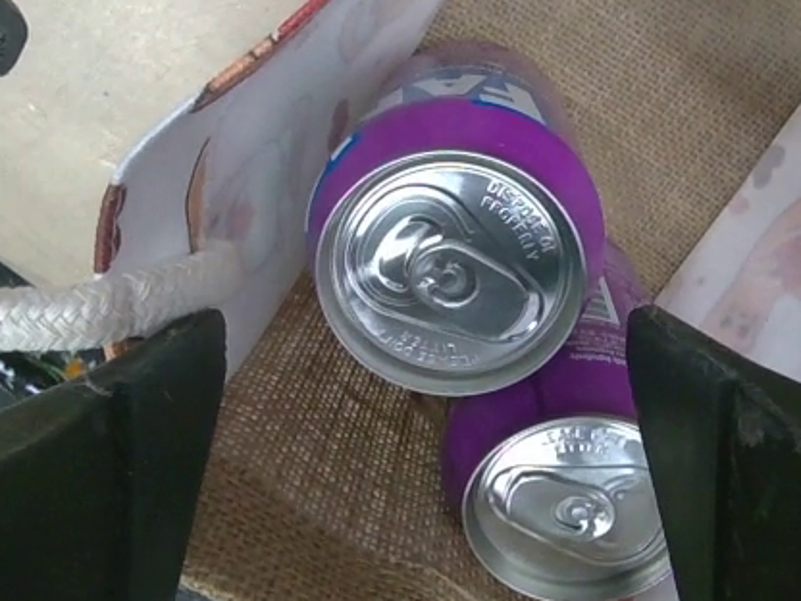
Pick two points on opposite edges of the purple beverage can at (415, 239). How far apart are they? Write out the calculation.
Actual span: about 5.9 cm
Endpoints: (317, 281), (584, 168)
Apparent span = sqrt((584 - 317)^2 + (281 - 168)^2) = 290 px
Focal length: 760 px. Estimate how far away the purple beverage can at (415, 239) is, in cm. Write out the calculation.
Distance = focal length * actual span / apparent span = 760 * 5.9 / 290 = 15.5 cm
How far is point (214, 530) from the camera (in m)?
0.146
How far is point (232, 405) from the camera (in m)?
0.176
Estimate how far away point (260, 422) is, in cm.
17.9
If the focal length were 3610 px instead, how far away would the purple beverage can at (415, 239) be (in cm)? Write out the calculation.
Distance = focal length * actual span / apparent span = 3610 * 5.9 / 290 = 73.4 cm
